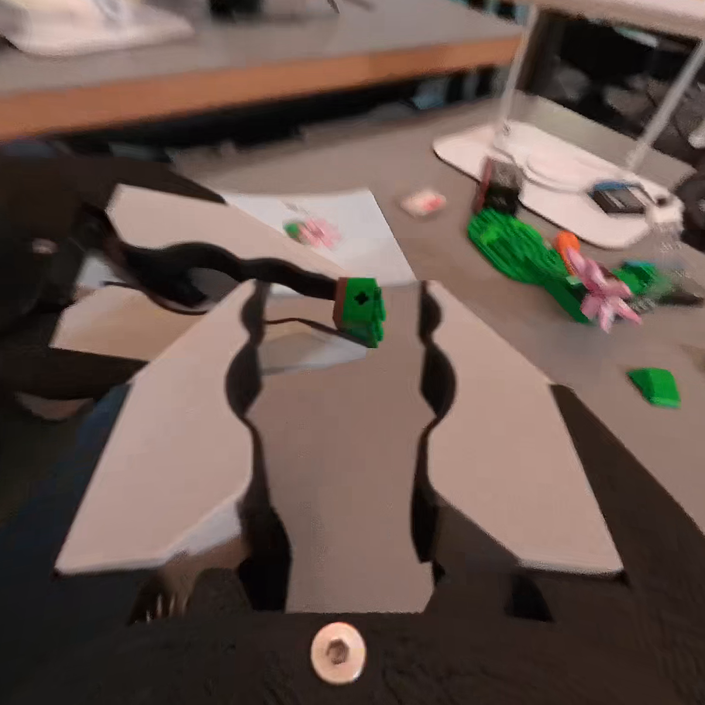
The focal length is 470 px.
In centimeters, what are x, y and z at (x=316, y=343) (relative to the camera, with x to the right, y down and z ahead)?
(-1.3, -0.4, 16.3)

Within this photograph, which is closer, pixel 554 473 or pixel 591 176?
pixel 554 473

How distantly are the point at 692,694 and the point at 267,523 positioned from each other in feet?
0.64

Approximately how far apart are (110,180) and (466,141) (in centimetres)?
45.8

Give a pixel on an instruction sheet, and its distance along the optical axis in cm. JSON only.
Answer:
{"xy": [328, 215], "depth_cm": 40.3}

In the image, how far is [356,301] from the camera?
0.519 ft

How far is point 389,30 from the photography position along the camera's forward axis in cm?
54.4

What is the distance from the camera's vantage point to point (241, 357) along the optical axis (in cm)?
10.1

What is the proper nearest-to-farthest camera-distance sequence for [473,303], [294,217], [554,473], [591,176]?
[554,473]
[473,303]
[294,217]
[591,176]

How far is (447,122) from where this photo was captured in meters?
0.57

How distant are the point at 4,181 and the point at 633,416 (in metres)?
0.34

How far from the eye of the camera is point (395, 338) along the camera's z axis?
318mm

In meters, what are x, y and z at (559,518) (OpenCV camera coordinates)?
(0.030, 0.023, 0.070)

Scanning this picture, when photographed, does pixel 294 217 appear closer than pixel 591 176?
Yes

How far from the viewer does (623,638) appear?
5.7 cm

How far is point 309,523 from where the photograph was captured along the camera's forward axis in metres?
0.23

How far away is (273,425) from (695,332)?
318mm

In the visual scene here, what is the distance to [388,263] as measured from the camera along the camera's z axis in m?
0.37

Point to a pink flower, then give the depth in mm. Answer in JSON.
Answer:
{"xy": [602, 299], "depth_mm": 304}
